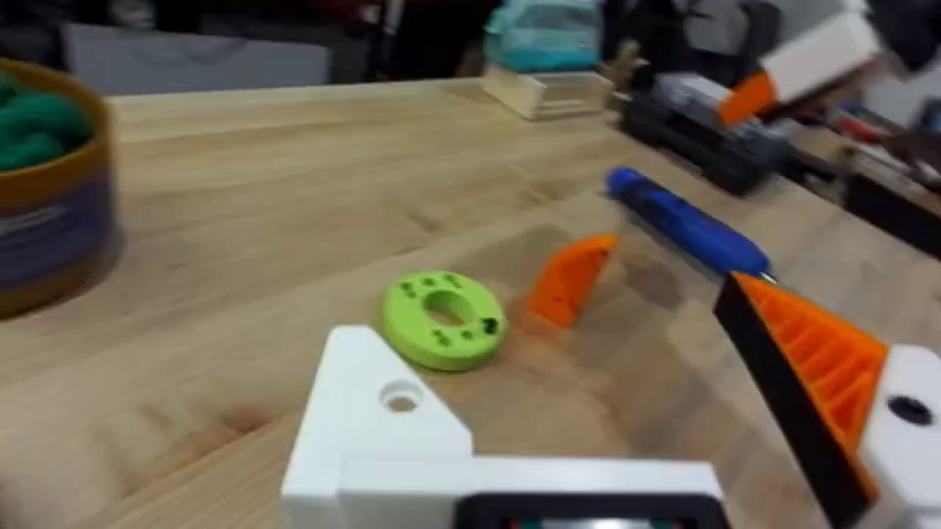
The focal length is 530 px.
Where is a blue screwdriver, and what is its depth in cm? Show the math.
Position in the image: (713, 243)
Endpoints: (607, 178), (772, 280)
Apparent size = sqrt((772 - 607)**2 + (280 - 178)**2) = 194 px
Actual size ~ 21.1 cm
Depth = focal length * actual size / apparent size = 530 * 21.1 / 194 = 57.6 cm
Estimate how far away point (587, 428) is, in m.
0.36
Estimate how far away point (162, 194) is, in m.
0.43
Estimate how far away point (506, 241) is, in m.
0.52
